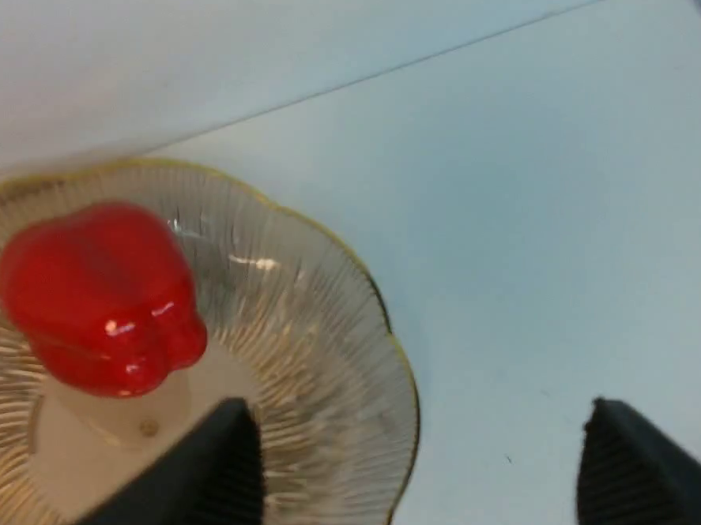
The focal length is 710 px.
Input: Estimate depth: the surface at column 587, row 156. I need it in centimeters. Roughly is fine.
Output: 53 centimeters
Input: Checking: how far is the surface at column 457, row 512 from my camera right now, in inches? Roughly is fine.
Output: 15 inches
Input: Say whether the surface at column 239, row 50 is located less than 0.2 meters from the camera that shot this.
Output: Nope
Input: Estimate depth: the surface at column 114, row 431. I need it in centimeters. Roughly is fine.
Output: 35 centimeters
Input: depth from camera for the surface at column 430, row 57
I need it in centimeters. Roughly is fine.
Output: 52 centimeters
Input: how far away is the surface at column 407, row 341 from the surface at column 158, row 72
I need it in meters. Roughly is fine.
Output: 0.20 meters
